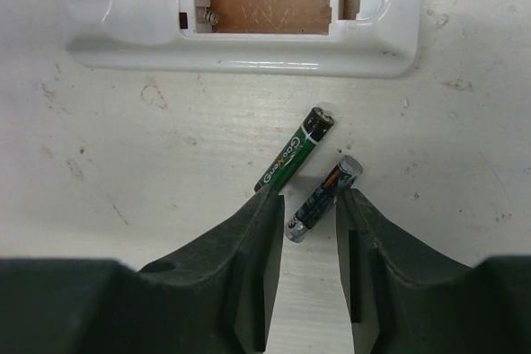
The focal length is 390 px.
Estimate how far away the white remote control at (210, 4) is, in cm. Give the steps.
Actual size: about 12.1 cm
Edges: (66, 4), (421, 4)
Size in the image = 421 - 66 = 355 px
Depth = focal length * actual size / size in the image = 390 * 12.1 / 355 = 13.3 cm
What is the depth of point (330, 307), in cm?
17.8
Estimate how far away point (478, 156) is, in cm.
14.5
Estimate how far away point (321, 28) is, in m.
0.133
